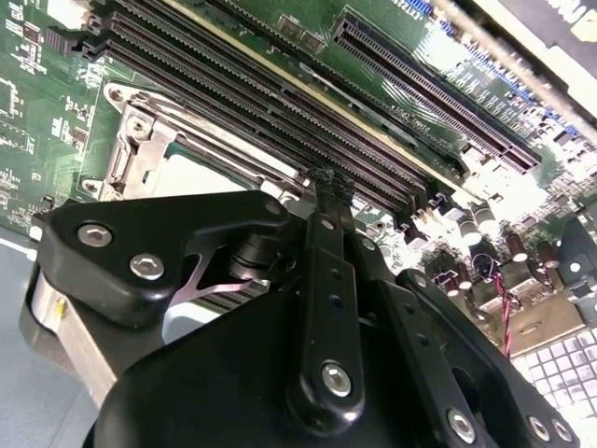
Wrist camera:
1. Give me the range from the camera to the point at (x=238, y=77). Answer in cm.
about 13.2 cm
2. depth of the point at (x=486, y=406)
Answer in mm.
about 85 mm
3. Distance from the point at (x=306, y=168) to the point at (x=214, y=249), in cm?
about 7.0 cm
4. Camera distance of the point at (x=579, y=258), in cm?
about 16.4 cm
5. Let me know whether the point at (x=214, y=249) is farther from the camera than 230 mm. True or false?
false
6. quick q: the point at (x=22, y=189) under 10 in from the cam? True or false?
true
